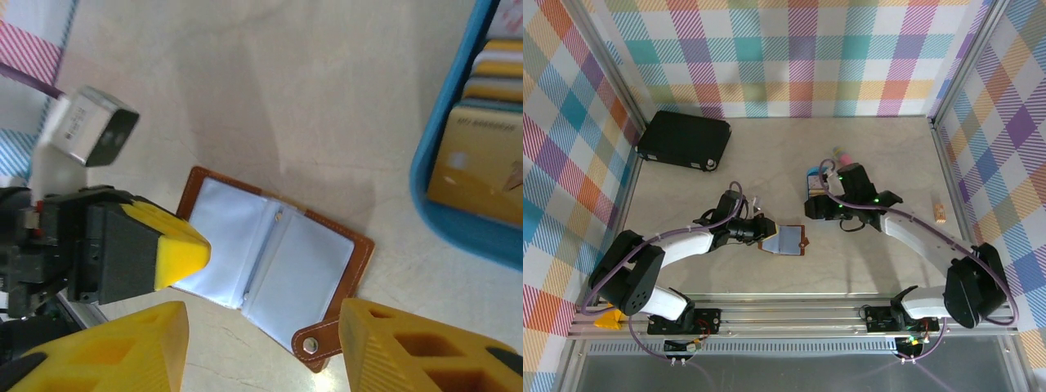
Say the move that gets the fingers lined up with the credit cards seen at (x=484, y=155). No need to be exact. Reply in plain English.
Answer:
Approximately 0.12 m to the right and 0.02 m up.
Checking alignment with the blue oval tray seen at (x=445, y=214): does the arm go left or right? Reply in plain English.
Answer:
Confirmed: right.
What is the depth value of the credit cards seen at (x=484, y=155)? No need to be exact. Reply in plain English.
Answer:
Looks like 0.17 m.
